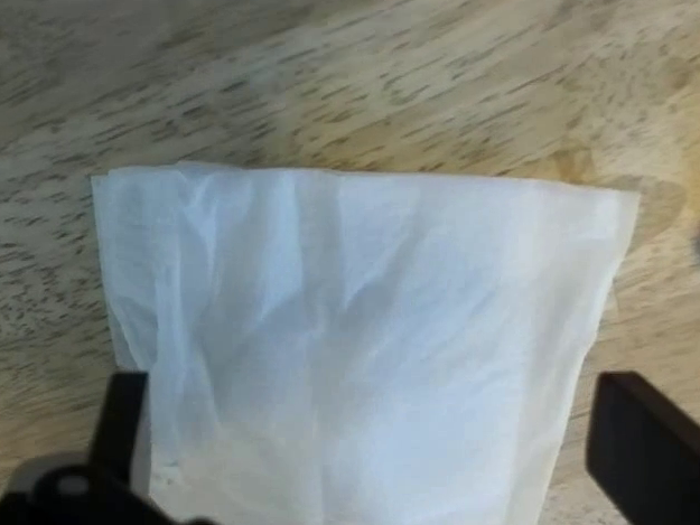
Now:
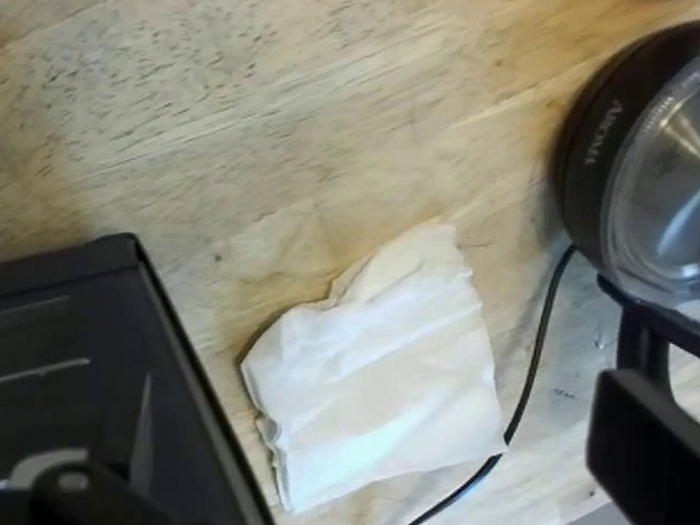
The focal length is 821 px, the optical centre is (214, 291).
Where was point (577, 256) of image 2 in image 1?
out of view
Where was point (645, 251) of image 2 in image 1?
out of view
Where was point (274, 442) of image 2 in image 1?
out of view
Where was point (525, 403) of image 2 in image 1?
out of view
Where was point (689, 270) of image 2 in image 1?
out of view
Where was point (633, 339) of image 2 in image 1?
out of view
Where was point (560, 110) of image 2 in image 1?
out of view
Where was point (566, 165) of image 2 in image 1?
out of view
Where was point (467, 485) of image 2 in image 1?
out of view
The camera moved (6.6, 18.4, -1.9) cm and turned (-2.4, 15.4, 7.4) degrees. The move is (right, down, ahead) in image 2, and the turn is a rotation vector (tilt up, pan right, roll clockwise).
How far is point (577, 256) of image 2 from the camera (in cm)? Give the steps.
Match in image 1: out of view, so can't triangulate
Depth by eye ≈ 49.8 cm
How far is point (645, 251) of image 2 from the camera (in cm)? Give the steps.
Match in image 1: out of view, so can't triangulate
Depth by eye ≈ 43.2 cm
